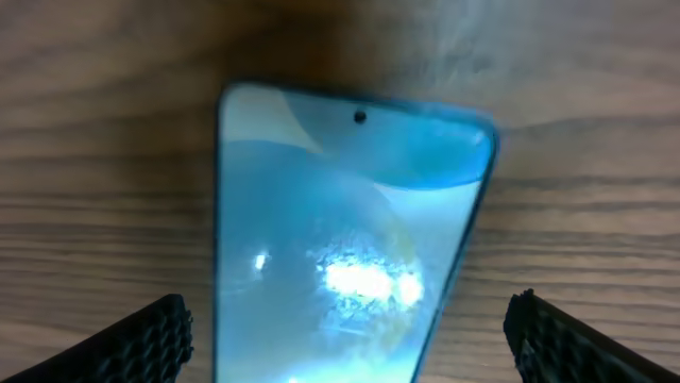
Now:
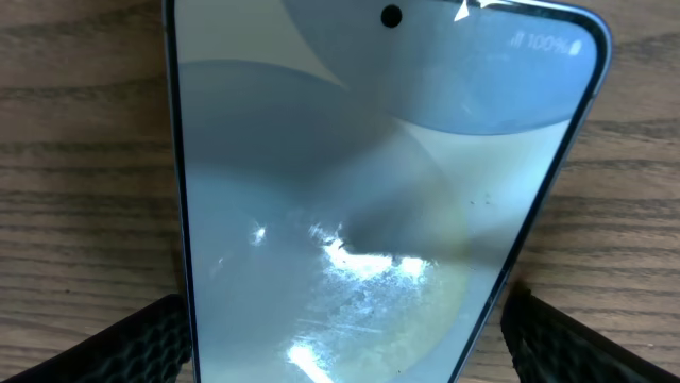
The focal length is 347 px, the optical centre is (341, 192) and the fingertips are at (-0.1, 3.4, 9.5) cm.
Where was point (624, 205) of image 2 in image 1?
[534, 236]
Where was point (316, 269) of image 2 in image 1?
[309, 284]
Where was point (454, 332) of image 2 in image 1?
[413, 332]
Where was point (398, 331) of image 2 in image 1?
[372, 331]
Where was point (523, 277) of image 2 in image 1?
[463, 289]
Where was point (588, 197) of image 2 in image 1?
[506, 230]
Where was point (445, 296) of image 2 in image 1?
[405, 303]
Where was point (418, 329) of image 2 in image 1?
[386, 329]
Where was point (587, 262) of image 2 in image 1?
[513, 277]
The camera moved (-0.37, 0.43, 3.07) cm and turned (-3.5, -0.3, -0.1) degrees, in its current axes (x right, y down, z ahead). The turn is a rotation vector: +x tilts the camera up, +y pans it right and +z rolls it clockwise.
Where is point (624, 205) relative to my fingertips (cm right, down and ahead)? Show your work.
In image 1: (534, 236)
Lens distortion: small
With the camera's turn undone = (534, 236) rotated by (3.5, 0.3, 0.1) degrees = (535, 215)
Shift in x = 535 - 624 = -89 px
Pixels from centre = 535 - 341 = 194 px
Depth = (focal length * move right - pixels from centre * move ahead) / shift = (347 * (-0.37) - 194 * 3.07) / (-89) = (-128.39 - 595.58) / (-89) = -723.97 / (-89) = 8.1 cm
Right of the camera = (x - centre x) * depth / focal length = (624 - 341) * 8.1 / 347 = 6.6 cm
Down from the camera = (y - centre y) * depth / focal length = (205 - 192) * 8.1 / 347 = 0.3 cm
From the fingertips = (right, down, depth) - fingertips = (6.6, 0.3, 8.1) - (-0.1, 3.4, 9.5) = (6.7, -3.1, -1.4) cm
Between the fingers? no
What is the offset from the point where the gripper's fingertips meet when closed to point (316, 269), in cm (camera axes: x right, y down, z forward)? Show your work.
In image 1: (309, 284)
Lens distortion: small
With the camera's turn undone = (309, 284) rotated by (3.5, 0.3, 0.1) degrees = (311, 262)
Shift in y = 262 - 269 = -7 px, too small to triangulate
Depth: about 8.3 cm
Right of the camera = (x - centre x) * depth / focal length = (316 - 341) * 8.3 / 347 = -0.6 cm
Down from the camera = (y - centre y) * depth / focal length = (269 - 192) * 8.3 / 347 = 1.8 cm
From the fingertips = (right, down, depth) - fingertips = (-0.6, 1.8, 8.3) - (-0.1, 3.4, 9.5) = (-0.5, -1.6, -1.2) cm
Between the fingers? no
